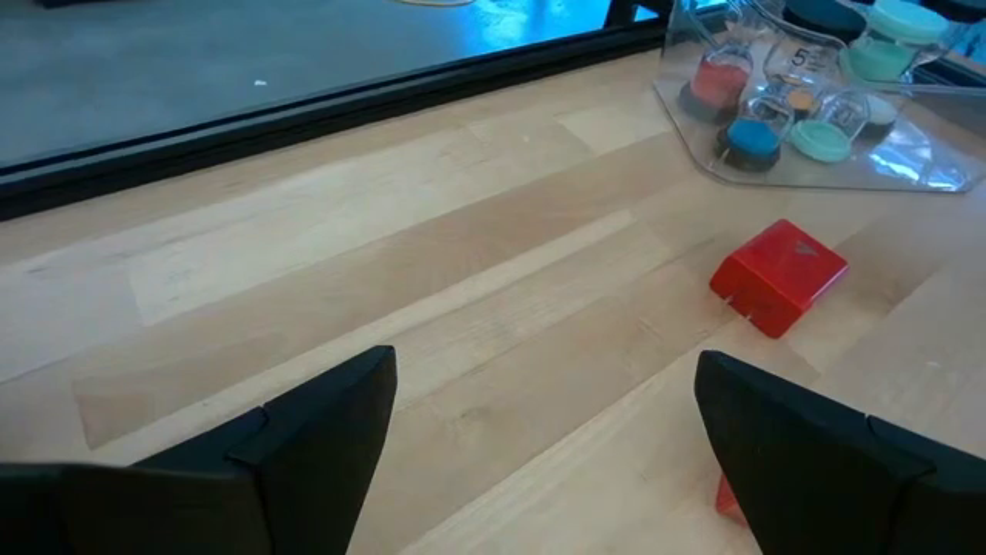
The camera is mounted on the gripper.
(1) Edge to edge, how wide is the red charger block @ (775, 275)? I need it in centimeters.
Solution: roughly 4.3 centimeters
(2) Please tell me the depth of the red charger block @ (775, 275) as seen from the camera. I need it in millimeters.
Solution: I'd say 256 millimeters.
